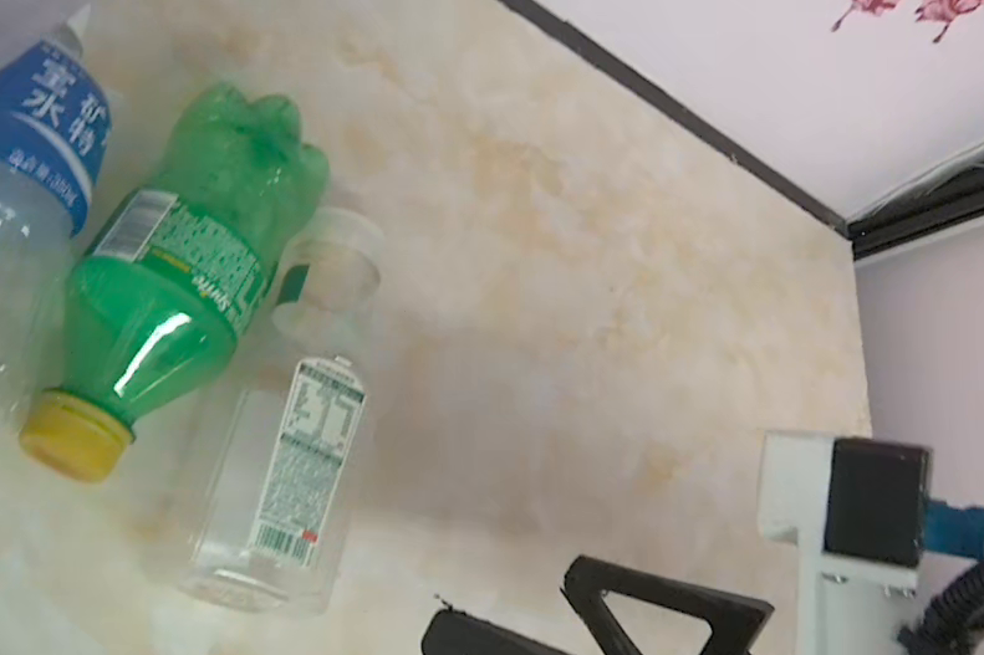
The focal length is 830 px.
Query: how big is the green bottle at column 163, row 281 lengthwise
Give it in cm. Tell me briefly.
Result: It measures roughly 16.2 cm.
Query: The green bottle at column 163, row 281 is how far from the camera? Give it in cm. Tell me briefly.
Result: The depth is 29.5 cm.
